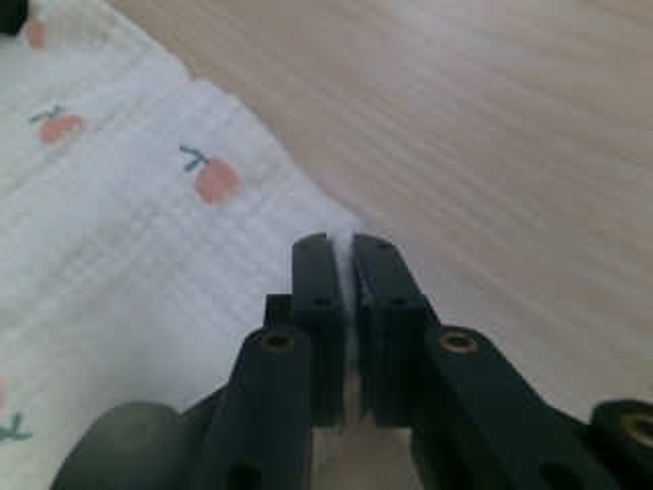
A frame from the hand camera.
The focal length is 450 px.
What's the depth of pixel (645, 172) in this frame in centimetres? 13.3
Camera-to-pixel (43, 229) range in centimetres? 13.7
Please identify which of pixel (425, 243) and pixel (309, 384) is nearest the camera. pixel (309, 384)
